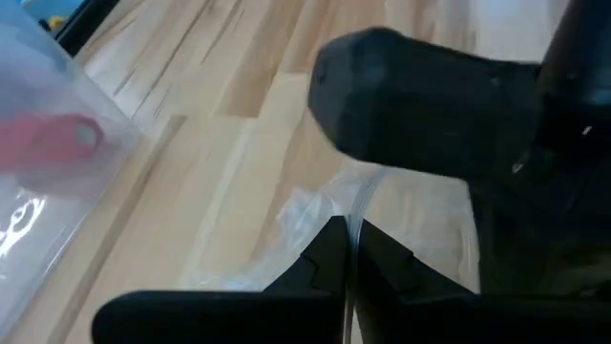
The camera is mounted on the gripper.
* **point <206, 219> behind point <134, 304> (depth):** 195 mm
* **point <296, 129> camera range:** 254 mm
* **camera proximity point <206, 271> vs point <0, 187>:** Point <206, 271>
* **sensor-to-point <335, 225> distance:** 92 mm
